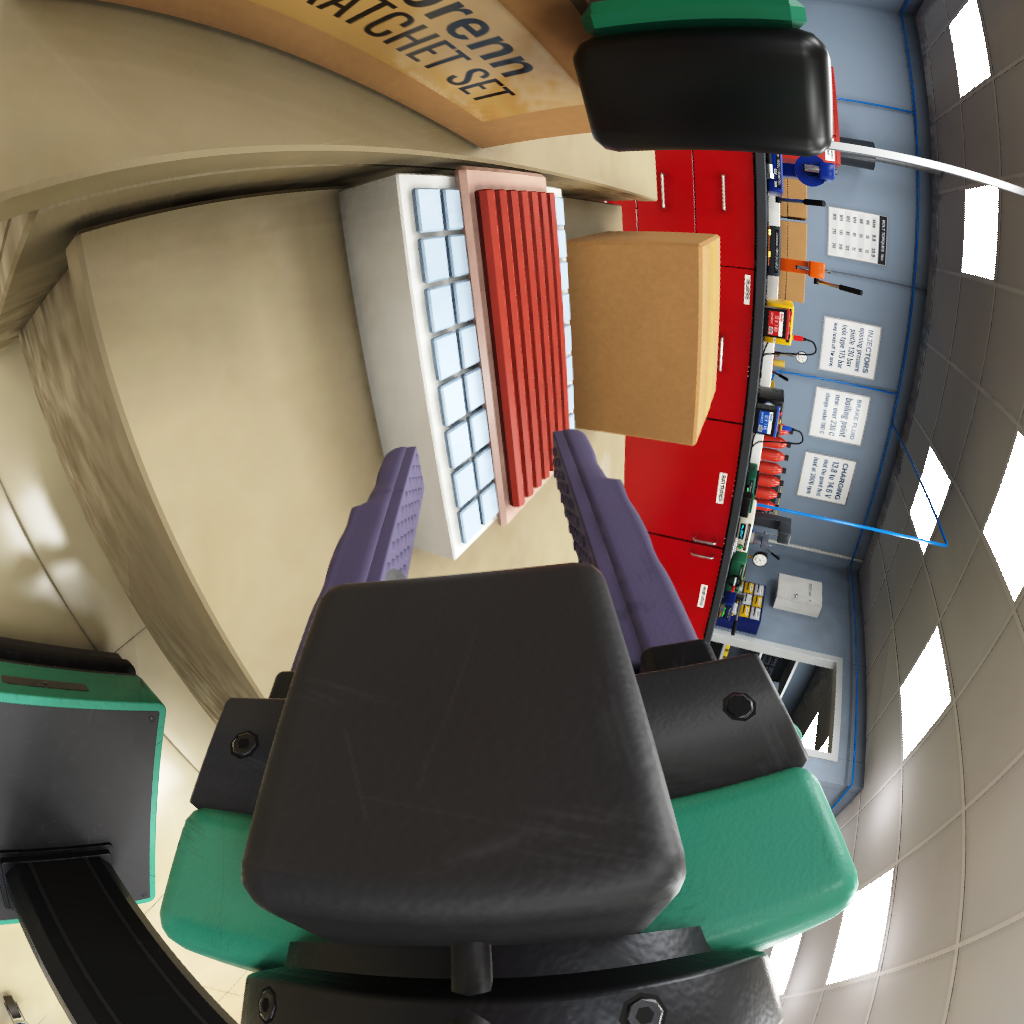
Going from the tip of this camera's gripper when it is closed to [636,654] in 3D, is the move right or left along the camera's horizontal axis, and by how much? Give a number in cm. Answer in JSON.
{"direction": "right", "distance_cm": 3.0}

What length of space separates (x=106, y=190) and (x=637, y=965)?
8.16 inches

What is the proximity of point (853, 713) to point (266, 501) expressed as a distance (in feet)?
13.90

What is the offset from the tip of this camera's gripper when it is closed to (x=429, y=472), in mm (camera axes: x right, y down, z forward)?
(-37, -4, 104)

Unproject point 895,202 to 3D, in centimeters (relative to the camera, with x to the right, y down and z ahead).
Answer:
(311.2, -251.1, 254.5)

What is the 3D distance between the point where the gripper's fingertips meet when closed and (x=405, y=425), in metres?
0.11

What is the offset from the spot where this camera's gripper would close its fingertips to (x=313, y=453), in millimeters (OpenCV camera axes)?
(-93, -12, 69)

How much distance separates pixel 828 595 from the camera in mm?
4118

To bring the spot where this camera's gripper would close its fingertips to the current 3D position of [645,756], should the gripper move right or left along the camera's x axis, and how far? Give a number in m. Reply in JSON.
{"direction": "right", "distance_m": 0.018}

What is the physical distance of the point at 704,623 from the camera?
2549 mm

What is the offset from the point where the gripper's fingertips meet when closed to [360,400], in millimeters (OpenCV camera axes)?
(-75, -44, 90)

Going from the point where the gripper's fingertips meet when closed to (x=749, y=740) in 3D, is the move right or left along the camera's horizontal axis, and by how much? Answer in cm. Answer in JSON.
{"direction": "right", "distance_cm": 3.8}

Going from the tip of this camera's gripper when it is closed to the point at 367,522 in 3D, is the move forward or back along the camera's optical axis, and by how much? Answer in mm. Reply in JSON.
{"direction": "back", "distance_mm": 45}

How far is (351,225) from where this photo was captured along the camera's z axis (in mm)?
210

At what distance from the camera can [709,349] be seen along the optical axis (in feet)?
1.51

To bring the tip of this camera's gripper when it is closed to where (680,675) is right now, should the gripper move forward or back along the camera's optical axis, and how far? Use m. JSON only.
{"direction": "back", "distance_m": 0.106}

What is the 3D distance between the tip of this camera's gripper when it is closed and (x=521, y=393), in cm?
14.2

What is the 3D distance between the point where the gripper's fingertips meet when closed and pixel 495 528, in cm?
26.1

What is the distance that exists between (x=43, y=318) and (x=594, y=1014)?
46.6 cm

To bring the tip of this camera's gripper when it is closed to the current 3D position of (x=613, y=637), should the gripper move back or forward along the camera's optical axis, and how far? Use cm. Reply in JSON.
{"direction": "back", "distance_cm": 12.6}
